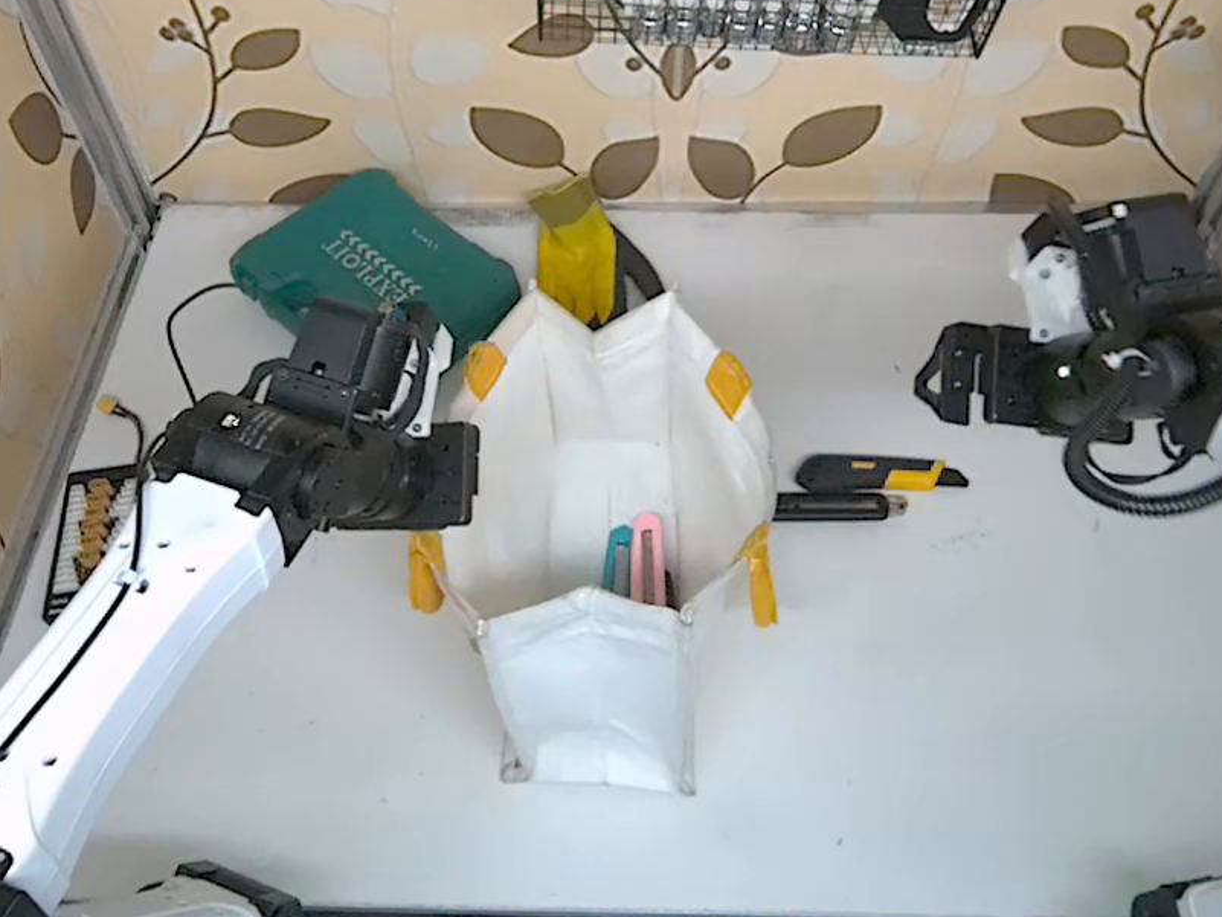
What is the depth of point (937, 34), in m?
0.898
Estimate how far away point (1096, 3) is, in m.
1.062
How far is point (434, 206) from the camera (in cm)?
124.2
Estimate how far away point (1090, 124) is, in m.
1.173
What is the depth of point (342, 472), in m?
0.573
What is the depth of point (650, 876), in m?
0.831
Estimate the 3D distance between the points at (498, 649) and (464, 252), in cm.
51.7
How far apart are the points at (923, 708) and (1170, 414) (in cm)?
42.9
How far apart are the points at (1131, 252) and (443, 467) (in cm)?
42.4
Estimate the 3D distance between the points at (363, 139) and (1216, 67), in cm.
87.2
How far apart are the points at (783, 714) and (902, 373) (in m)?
0.360
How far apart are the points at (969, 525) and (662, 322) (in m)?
0.364
